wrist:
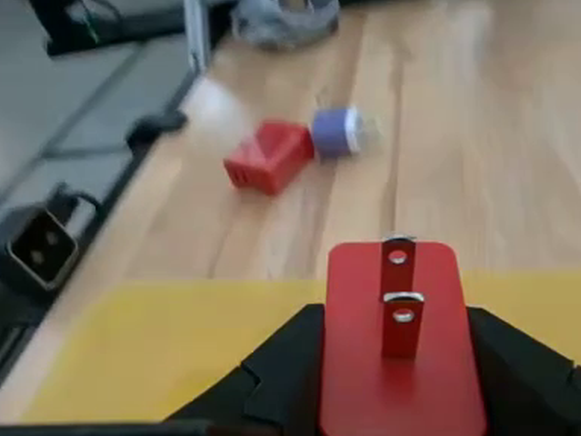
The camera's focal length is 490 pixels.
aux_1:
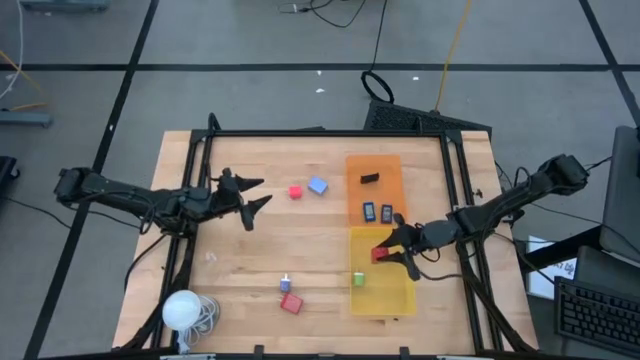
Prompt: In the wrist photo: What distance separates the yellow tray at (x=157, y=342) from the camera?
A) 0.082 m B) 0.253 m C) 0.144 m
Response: B

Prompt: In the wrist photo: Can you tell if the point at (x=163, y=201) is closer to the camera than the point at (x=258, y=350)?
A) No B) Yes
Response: A

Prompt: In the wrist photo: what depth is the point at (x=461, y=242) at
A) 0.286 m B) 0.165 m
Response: A

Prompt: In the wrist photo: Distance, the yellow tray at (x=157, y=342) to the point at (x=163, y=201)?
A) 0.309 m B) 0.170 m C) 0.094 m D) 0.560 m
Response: B

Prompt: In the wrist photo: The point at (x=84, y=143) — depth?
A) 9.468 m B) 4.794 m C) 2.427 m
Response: C

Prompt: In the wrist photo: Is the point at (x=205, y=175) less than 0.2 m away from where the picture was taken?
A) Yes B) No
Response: B

